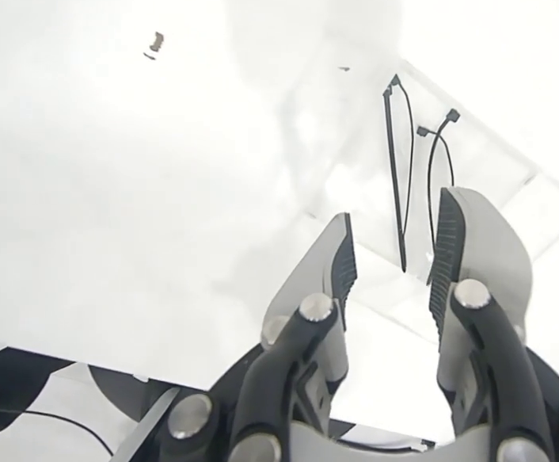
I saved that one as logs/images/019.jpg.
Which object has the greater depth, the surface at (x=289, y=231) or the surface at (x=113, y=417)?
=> surface at (x=113, y=417)
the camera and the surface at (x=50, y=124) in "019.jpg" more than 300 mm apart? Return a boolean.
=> false
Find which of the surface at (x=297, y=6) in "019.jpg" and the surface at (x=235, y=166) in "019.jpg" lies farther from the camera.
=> surface at (x=235, y=166) in "019.jpg"
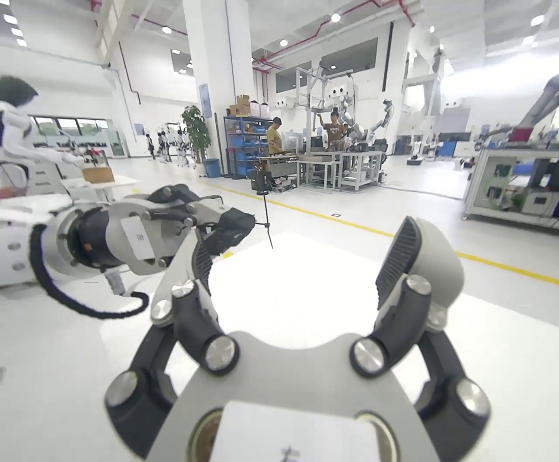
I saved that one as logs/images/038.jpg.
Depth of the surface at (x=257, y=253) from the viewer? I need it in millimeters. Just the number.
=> 673
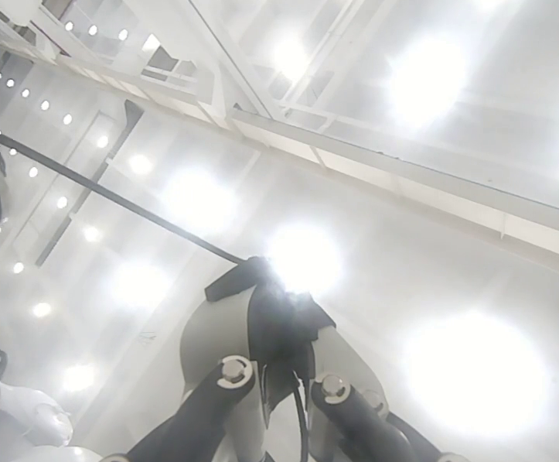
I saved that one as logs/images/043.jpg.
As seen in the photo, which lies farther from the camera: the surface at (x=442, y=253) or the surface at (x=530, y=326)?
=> surface at (x=442, y=253)
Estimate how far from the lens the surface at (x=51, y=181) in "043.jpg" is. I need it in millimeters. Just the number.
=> 5941
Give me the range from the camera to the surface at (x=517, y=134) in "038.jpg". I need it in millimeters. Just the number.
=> 2448
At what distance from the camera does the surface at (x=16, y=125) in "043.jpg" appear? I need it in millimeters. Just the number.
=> 6736
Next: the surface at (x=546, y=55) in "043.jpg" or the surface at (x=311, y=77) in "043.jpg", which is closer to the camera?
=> surface at (x=546, y=55) in "043.jpg"
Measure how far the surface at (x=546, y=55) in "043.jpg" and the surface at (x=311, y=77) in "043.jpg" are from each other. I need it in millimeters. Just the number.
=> 2068
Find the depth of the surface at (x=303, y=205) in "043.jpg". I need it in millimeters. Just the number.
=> 3778
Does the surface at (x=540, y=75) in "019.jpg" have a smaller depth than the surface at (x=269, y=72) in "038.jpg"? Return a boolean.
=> true
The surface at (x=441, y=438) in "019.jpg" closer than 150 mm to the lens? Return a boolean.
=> false
